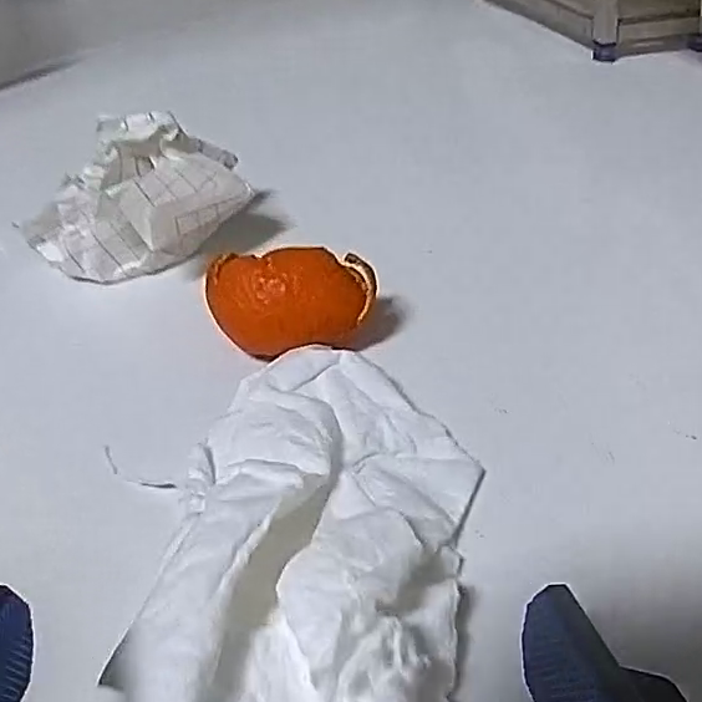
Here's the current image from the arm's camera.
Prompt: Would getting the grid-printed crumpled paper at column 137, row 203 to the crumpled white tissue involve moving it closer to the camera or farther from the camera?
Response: closer

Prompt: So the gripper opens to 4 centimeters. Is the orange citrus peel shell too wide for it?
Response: nope

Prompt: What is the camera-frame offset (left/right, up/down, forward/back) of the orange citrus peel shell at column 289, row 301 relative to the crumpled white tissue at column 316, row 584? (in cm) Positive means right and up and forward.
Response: [-0.4, 5.8, 5.7]

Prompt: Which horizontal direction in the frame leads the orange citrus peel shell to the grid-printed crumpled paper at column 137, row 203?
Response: left

